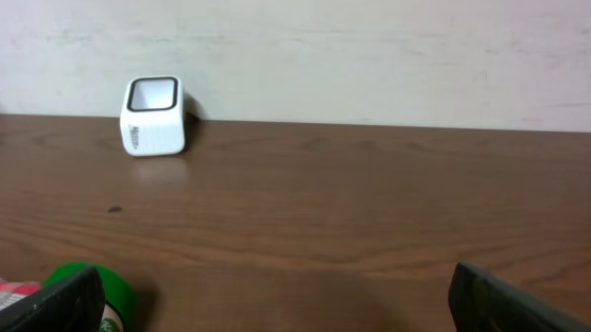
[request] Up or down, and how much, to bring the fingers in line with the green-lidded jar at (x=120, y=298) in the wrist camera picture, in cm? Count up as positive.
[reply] -11.5
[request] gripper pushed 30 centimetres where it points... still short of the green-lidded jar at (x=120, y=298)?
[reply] no
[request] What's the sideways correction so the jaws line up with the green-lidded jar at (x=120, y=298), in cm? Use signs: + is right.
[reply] -11.0
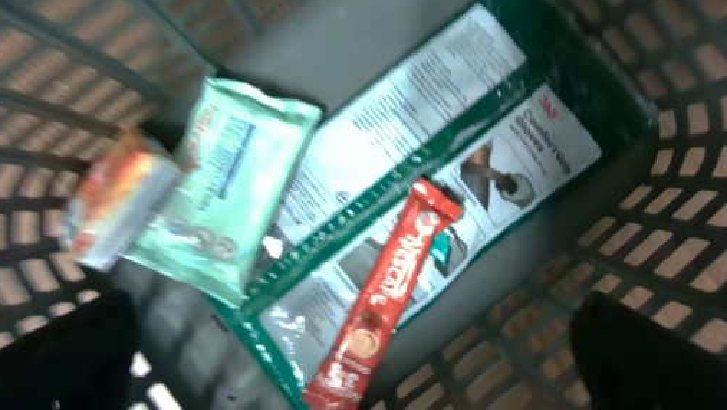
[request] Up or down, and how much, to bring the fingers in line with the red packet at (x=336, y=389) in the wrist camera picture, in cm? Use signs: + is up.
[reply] -18.4
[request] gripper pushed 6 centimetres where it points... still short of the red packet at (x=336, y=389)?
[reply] yes
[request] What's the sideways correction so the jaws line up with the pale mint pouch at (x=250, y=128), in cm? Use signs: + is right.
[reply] -6.2
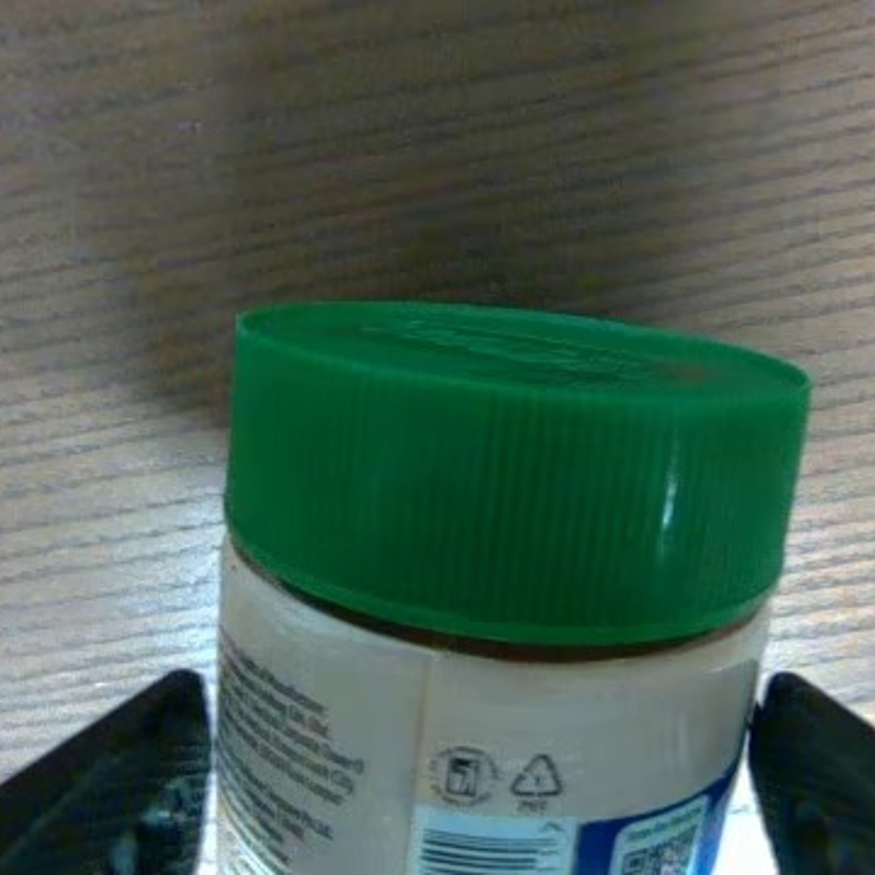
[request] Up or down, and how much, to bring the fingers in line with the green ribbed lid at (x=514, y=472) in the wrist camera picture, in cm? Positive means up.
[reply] 4.0
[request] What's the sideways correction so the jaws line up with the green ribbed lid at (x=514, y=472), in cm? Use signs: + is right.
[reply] 0.4
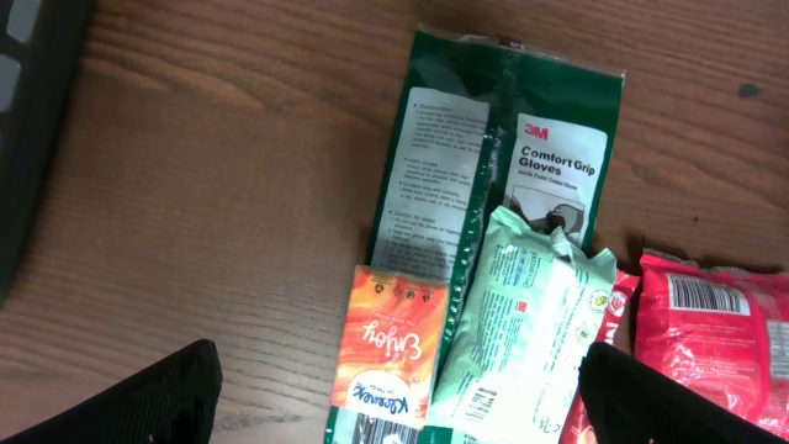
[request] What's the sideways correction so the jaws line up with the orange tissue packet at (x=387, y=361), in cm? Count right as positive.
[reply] -0.5
